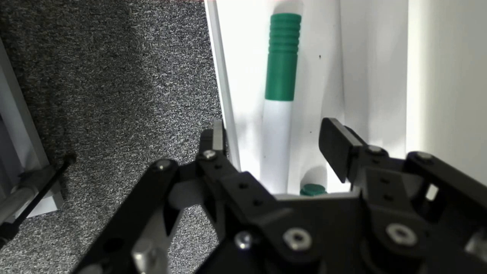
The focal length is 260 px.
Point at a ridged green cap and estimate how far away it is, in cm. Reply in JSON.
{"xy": [284, 21], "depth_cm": 13.1}
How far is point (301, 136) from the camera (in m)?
0.163
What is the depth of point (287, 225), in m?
0.077
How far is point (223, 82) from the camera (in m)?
0.146
